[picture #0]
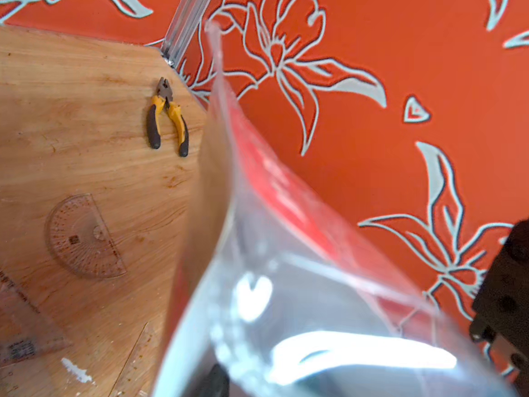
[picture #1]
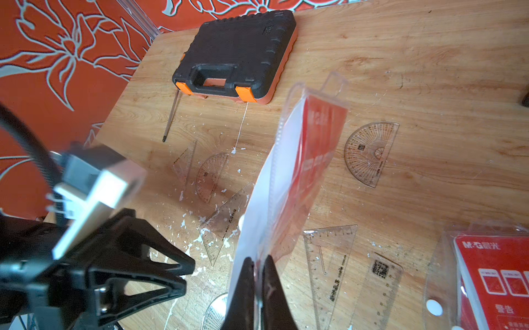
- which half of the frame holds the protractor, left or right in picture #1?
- Right.
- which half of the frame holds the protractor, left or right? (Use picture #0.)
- Left.
